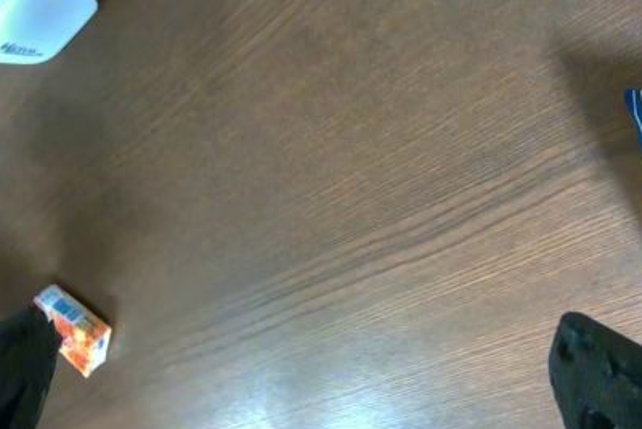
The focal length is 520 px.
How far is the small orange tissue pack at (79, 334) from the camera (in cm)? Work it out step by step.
Real size ≈ 8.5 cm
Edge pixels: (39, 294), (104, 359)
Size in the image = √((104 - 39)² + (359 - 294)²) = 92 px
Distance = focal length · real size / size in the image = 520 · 8.5 / 92 = 48.0 cm
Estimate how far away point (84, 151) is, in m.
0.439
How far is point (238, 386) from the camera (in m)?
0.431
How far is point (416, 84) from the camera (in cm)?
31.0
